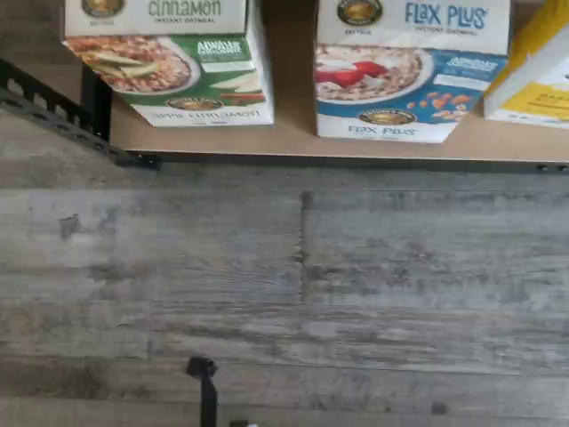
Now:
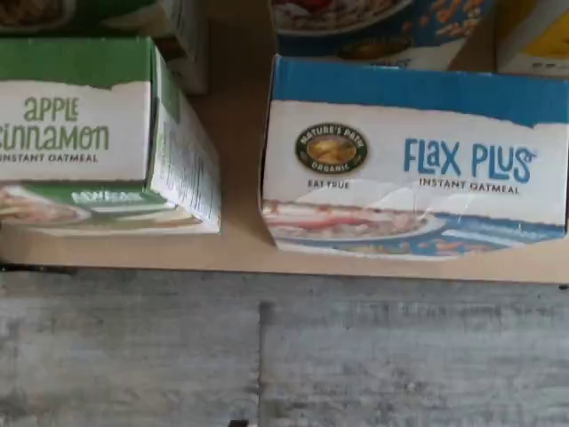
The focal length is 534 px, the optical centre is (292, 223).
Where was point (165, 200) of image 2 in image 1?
[251, 58]
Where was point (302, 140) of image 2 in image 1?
[341, 6]
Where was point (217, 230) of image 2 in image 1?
[271, 122]
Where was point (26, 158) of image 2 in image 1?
[171, 21]
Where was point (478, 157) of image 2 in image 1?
[451, 14]
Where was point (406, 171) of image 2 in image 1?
[406, 22]
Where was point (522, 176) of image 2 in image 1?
[479, 25]
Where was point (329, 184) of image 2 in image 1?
[358, 32]
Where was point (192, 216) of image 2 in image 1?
[260, 89]
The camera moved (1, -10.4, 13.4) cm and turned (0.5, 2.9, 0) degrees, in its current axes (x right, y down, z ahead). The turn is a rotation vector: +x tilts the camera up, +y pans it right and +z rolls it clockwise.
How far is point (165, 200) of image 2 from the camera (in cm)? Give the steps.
Same point in image 1: (251, 58)
Lens distortion: small
Corrected for the turn = (251, 58) rotated by (-0.5, -2.9, 0) degrees = (224, 62)
Disparity in y = 62 - 200 = -138 px
Pixels from centre = 62 - 223 = -161 px
Depth = (focal length * move down - pixels from centre * move ahead) / disparity = (534 * (-10.4) - (-161) * 13.4) / (-138) = (-5553.6 - (-2157.4)) / (-138) = -3396.2 / (-138) = 24.6 cm
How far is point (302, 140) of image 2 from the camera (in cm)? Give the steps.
Same point in image 1: (341, 6)
Lens distortion: small
Corrected for the turn = (341, 6) rotated by (-0.5, -2.9, 0) degrees = (314, 12)
Disparity in y = 12 - 140 = -128 px
Pixels from centre = 12 - 223 = -211 px
Depth = (focal length * move down - pixels from centre * move ahead) / disparity = (534 * (-10.4) - (-211) * 13.4) / (-128) = (-5553.6 - (-2827.4)) / (-128) = -2726.2 / (-128) = 21.3 cm
